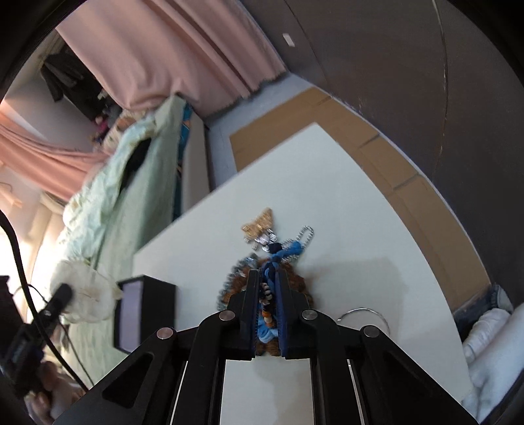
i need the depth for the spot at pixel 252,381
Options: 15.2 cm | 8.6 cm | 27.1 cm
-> 15.2 cm
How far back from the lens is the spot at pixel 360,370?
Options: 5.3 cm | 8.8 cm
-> 5.3 cm
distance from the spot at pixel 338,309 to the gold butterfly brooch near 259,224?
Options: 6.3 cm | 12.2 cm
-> 12.2 cm
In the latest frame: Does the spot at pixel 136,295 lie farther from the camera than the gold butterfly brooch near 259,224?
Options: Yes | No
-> Yes
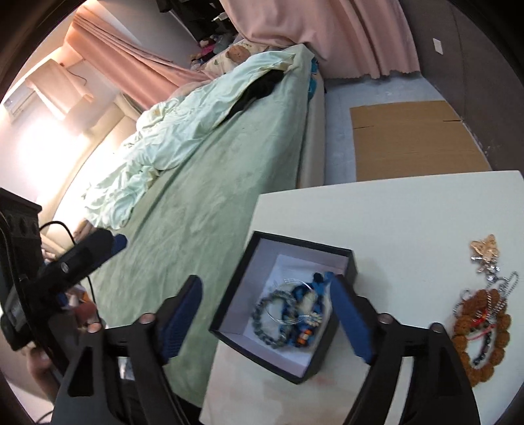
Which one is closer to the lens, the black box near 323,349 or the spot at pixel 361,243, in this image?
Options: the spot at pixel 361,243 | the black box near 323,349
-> the black box near 323,349
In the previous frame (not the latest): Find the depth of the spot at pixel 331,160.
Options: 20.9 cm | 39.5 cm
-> 20.9 cm
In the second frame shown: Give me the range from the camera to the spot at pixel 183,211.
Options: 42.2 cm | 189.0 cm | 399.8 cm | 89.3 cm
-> 42.2 cm
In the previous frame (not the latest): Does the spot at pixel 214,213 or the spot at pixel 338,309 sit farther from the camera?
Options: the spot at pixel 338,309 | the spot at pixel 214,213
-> the spot at pixel 214,213
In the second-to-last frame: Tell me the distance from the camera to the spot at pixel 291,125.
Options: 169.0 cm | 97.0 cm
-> 97.0 cm
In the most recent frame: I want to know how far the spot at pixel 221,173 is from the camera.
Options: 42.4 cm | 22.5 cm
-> 42.4 cm
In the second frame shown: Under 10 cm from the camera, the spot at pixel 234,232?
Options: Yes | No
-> No
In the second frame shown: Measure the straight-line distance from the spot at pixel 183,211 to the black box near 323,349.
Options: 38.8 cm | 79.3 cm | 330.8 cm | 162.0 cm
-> 38.8 cm
